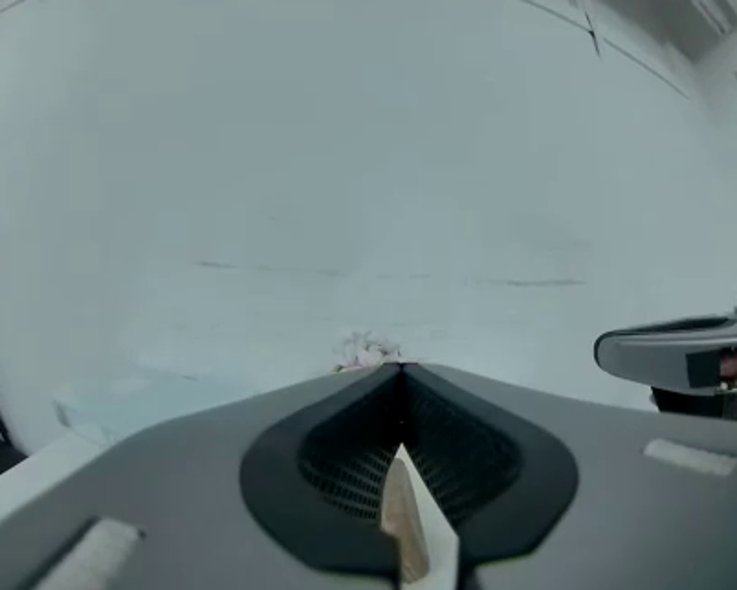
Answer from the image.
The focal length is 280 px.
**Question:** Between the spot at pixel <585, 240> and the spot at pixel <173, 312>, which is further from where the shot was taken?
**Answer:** The spot at pixel <585, 240>

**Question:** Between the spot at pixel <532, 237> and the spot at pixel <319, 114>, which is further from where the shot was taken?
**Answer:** The spot at pixel <532, 237>

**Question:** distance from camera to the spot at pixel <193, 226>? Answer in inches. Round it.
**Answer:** Around 21 inches

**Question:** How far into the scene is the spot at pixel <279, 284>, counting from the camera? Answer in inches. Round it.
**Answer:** Around 23 inches

